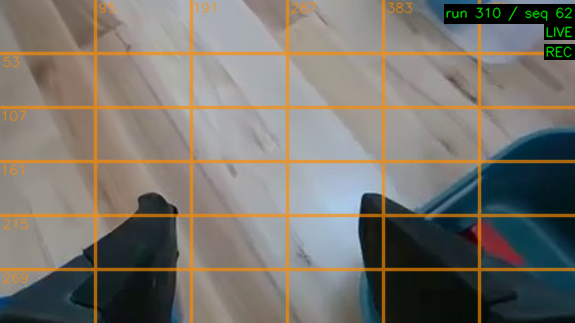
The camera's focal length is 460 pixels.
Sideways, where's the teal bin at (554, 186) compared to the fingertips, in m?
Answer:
right by 0.168 metres
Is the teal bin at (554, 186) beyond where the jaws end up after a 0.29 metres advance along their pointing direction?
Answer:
no
